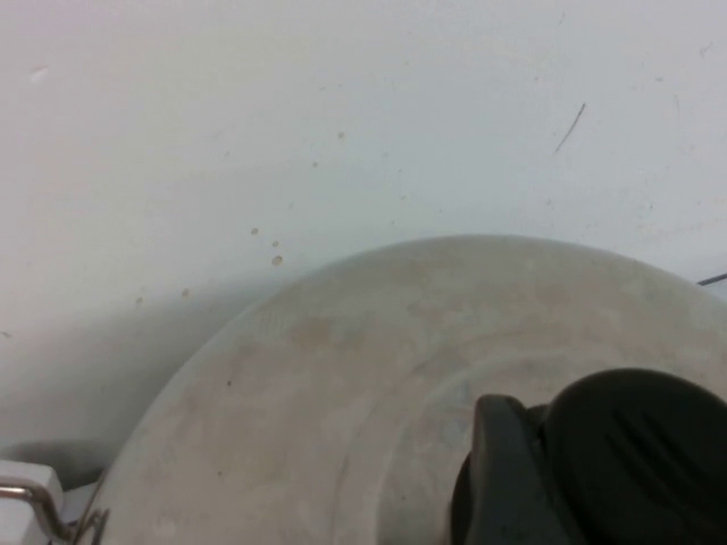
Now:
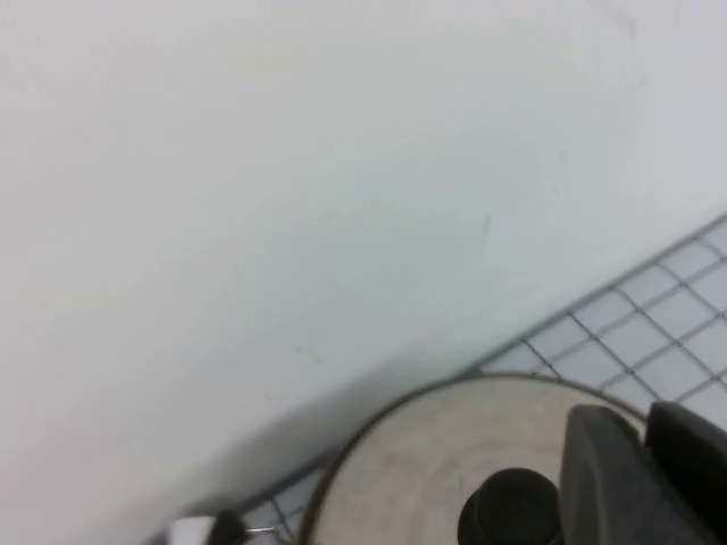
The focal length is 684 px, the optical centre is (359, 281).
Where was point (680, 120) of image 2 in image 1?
out of view
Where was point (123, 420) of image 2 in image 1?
out of view
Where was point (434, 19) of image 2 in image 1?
out of view
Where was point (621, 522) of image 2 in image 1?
on the gripper
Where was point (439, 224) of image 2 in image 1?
[496, 44]
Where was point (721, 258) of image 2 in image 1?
out of view
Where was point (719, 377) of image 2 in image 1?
out of view
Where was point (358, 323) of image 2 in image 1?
[332, 187]
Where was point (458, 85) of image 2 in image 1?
out of view
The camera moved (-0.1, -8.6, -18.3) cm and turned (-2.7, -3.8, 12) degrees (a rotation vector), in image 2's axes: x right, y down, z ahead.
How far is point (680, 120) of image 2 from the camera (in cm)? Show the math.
In image 1: out of view, so can't triangulate
Estimated depth ≈ 53.2 cm
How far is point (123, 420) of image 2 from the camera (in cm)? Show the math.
In image 1: out of view, so can't triangulate
Estimated depth ≈ 43.2 cm
